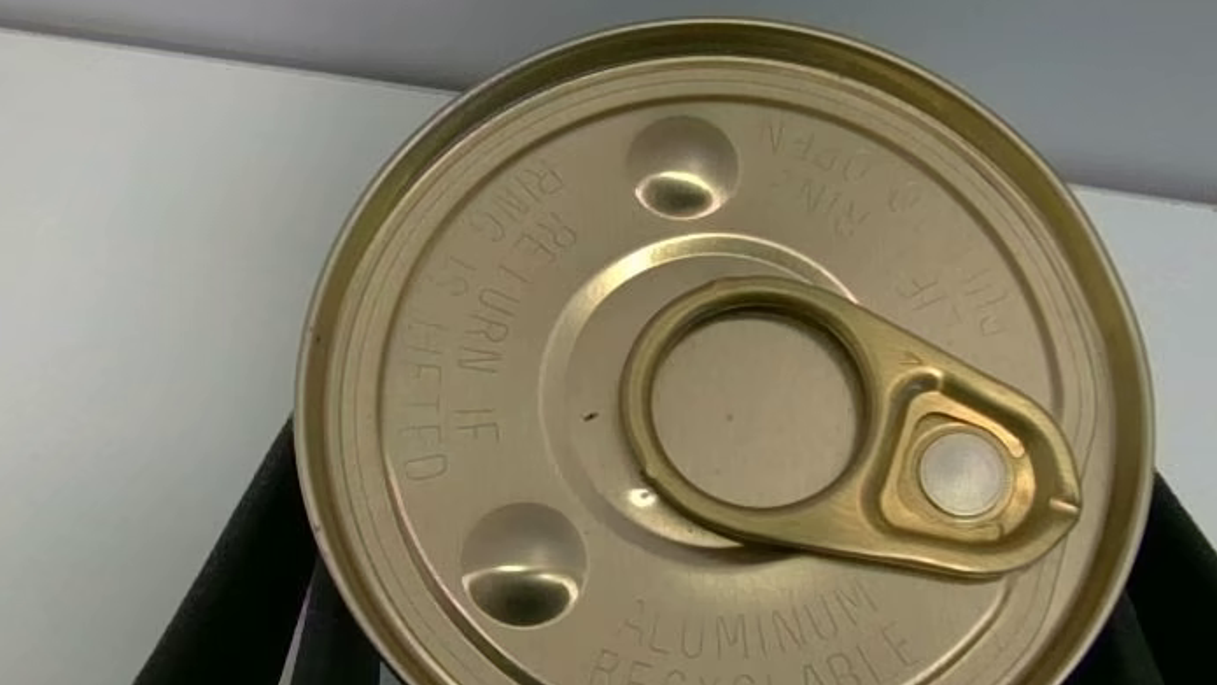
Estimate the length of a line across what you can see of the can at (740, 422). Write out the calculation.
Physical size ≈ 6.8 cm
Edge pixels: (295, 422), (1151, 422)
Size in pixels = 1151 − 295 = 856 px
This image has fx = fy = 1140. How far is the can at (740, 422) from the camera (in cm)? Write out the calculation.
Distance = focal length × physical size / size in pixels = 1140 × 6.8 / 856 = 9.1 cm
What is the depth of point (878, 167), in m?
0.097
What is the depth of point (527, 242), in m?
0.095
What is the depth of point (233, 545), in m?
0.095
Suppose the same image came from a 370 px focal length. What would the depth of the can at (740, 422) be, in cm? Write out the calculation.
Distance = focal length × physical size / size in pixels = 370 × 6.8 / 856 = 2.9 cm
